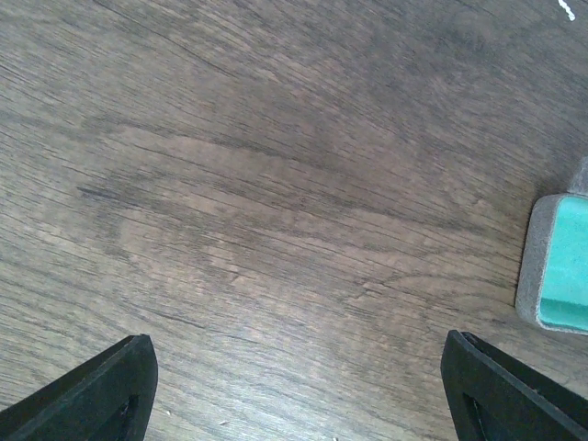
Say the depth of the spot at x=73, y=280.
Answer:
Close to 0.157 m.
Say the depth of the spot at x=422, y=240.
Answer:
Close to 0.178 m.
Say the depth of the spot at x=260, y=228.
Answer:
Close to 0.167 m.
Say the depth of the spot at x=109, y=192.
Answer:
Close to 0.158 m.
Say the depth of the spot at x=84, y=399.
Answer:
Close to 0.064 m.
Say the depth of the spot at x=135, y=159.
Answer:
Close to 0.159 m.
